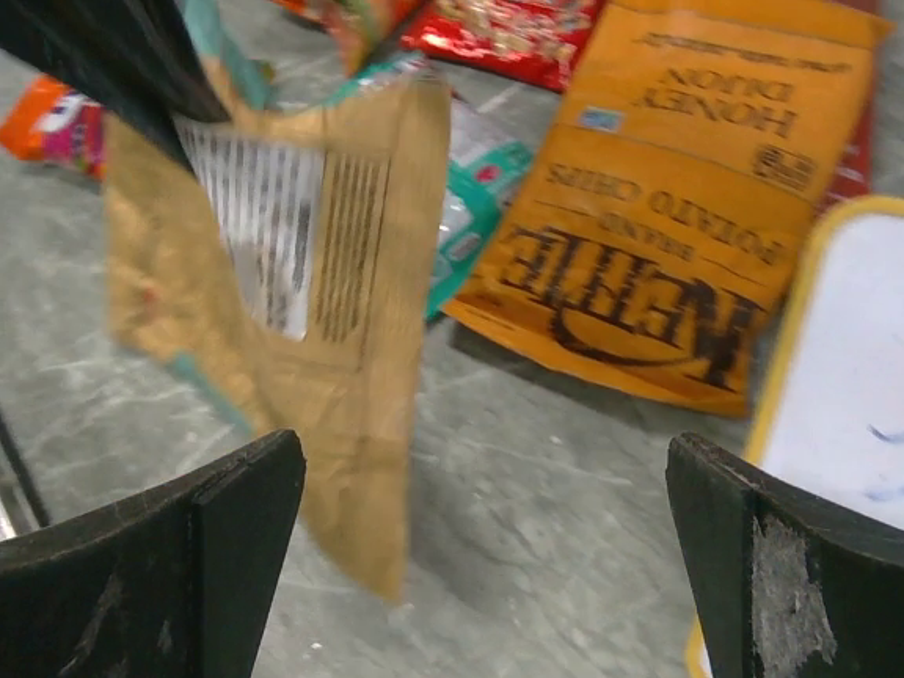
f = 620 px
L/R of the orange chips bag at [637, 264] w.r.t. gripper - Right
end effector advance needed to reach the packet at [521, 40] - 36.3 cm
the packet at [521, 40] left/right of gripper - Right
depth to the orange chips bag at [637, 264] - 33.3 cm
